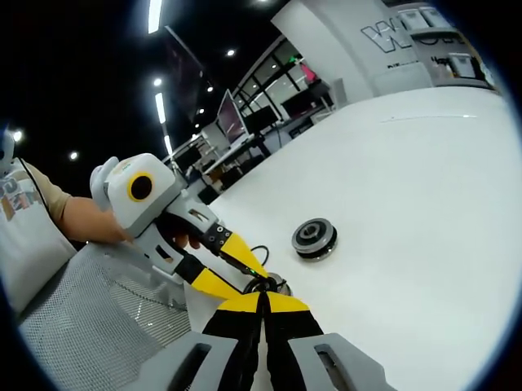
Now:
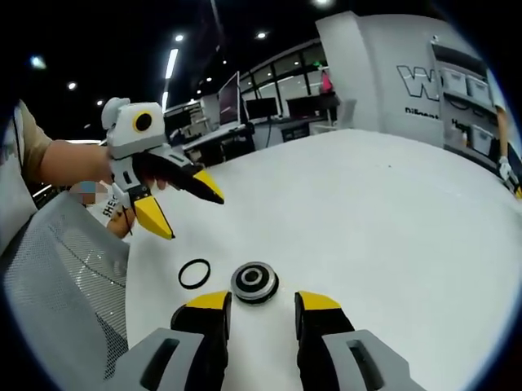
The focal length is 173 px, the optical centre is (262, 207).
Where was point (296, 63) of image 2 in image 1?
[273, 66]
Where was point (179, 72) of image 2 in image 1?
[172, 112]
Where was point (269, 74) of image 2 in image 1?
[254, 86]
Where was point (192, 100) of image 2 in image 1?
[193, 136]
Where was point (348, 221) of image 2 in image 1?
[373, 170]
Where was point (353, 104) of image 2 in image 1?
[341, 83]
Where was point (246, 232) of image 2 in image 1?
[289, 211]
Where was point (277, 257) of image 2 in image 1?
[323, 217]
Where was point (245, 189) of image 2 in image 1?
[275, 183]
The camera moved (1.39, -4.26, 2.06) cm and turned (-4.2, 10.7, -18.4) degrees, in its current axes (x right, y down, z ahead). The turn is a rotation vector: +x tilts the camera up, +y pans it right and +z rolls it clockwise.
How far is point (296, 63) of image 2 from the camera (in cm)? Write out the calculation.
Match in image 1: (273, 66)
Lens distortion: too large to triangulate
Depth by eye: about 248.3 cm
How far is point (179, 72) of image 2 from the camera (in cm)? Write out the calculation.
Match in image 1: (172, 112)
Lens distortion: too large to triangulate
Depth by eye: about 242.2 cm
